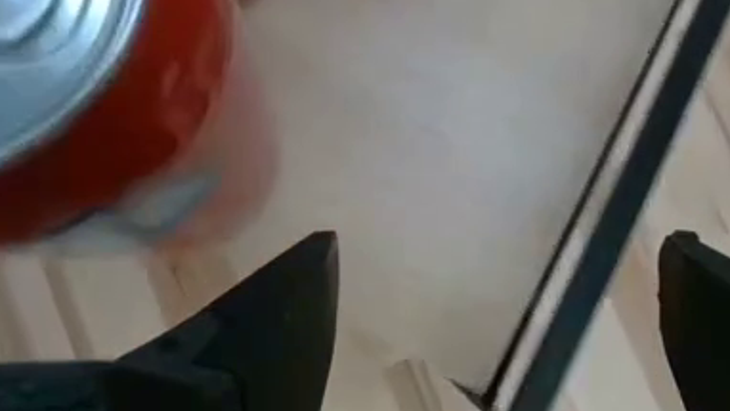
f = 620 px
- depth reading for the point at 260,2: 20.1 cm
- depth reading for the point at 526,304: 18.4 cm
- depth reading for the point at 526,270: 18.6 cm
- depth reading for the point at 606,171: 18.6 cm
